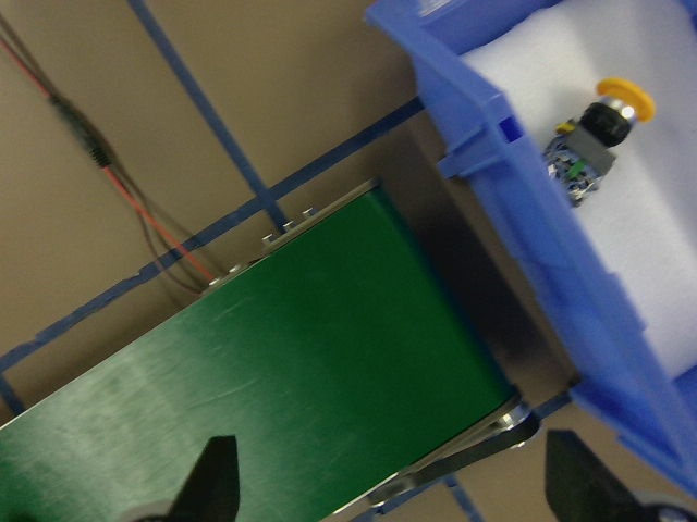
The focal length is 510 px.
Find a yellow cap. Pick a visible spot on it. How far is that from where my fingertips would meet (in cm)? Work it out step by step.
Where the fingertips would meet: pixel (387, 443), depth ≈ 16.0 cm
Yellow cap: pixel (623, 89), depth ≈ 29.8 cm
Forward = object depth − fingertip depth = 29.8 − 16.0 = 13.8 cm
Right of the fingertips ≈ 14.9 cm
Down from the fingertips ≈ -15.9 cm
Total distance = √(forward² + right² + down²) = √(13.8² + 14.9² + (-15.9)²) = 25.8 cm
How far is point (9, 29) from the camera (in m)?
0.35
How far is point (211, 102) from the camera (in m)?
0.35
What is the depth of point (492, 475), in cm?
37.6
